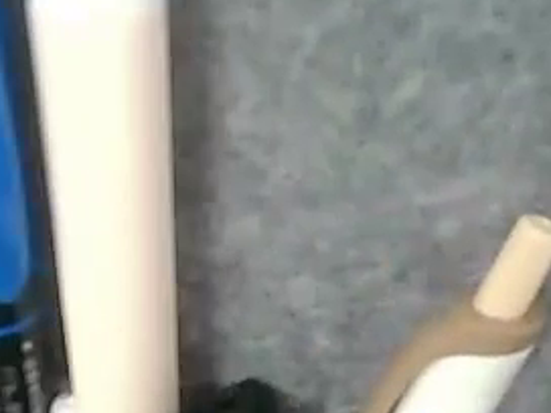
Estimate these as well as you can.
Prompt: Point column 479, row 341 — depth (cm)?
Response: ~10.0 cm.

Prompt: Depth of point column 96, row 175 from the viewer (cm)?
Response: ~8.9 cm.

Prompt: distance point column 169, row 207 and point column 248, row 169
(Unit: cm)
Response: ~0.9 cm.

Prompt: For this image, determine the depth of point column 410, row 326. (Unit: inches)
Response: ~4.1 in.

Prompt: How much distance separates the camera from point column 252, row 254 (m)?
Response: ~0.100 m.

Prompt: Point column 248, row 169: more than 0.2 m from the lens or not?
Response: No.

